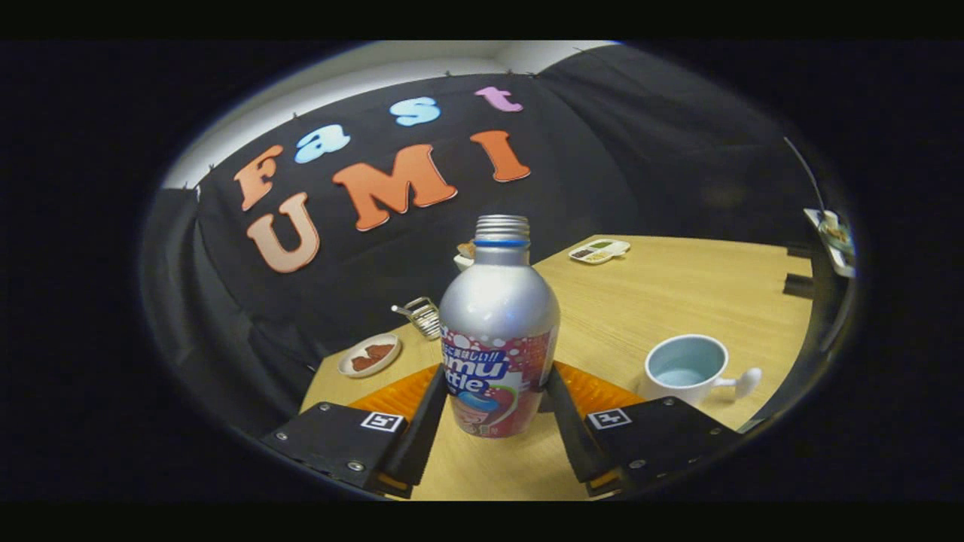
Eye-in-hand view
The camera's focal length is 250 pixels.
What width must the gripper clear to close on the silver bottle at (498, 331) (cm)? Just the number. 6
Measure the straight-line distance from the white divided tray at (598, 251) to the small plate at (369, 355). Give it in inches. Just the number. 26
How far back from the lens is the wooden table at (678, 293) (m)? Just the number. 0.31
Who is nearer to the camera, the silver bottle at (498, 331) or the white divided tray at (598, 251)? silver bottle
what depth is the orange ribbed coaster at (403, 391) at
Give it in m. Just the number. 0.10
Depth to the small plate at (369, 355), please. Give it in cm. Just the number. 56
